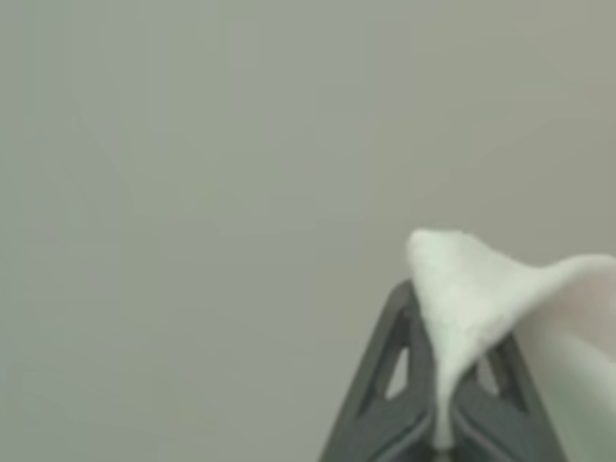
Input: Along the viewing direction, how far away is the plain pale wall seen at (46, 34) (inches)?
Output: about 13.9 inches
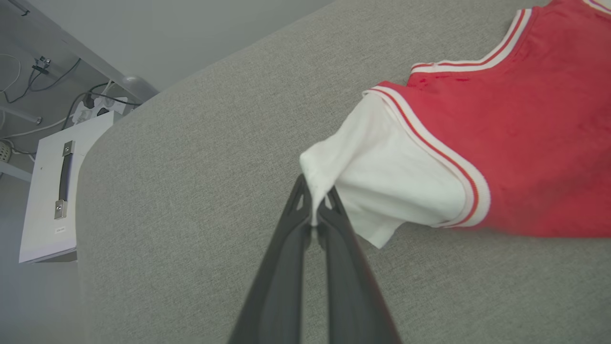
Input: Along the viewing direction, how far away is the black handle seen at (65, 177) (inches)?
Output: about 21.6 inches
